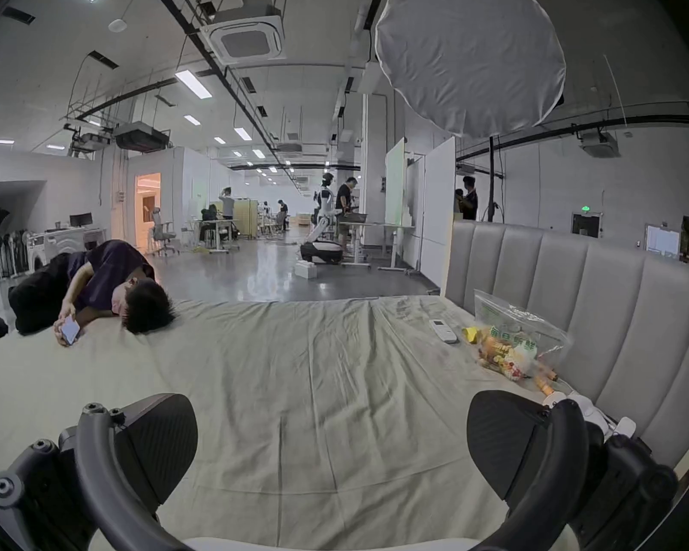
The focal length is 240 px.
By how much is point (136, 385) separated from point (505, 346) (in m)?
0.829

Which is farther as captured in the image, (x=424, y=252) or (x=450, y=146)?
(x=424, y=252)

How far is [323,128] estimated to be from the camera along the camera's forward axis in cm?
668.0

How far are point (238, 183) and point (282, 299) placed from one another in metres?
5.619

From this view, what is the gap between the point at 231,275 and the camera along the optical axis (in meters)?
3.312

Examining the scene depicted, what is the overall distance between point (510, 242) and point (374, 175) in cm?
535.9

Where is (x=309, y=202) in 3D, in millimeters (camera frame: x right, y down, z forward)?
(-1012, -2121, 6802)

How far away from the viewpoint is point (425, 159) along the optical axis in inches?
123.23

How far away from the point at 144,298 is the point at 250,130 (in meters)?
7.466

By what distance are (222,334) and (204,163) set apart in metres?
7.646

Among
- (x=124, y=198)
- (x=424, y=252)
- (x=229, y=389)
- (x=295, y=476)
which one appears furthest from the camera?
(x=124, y=198)

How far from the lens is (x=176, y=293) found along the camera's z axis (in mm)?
2440

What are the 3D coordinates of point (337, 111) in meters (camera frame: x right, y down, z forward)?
(-0.152, -4.661, 5.924)

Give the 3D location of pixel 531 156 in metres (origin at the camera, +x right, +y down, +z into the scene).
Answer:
(5.587, -3.510, 5.301)

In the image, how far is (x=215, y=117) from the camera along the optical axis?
5.645m

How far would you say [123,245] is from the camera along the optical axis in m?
0.691

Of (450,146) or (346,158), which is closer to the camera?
(450,146)

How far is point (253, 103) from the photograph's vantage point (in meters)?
5.769

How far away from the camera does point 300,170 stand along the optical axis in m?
6.591

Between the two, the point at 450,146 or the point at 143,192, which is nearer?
the point at 450,146

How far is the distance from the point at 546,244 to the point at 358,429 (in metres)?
0.645

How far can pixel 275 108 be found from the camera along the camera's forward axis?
6033mm

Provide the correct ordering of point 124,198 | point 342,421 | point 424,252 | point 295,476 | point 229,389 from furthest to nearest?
point 124,198
point 424,252
point 229,389
point 342,421
point 295,476
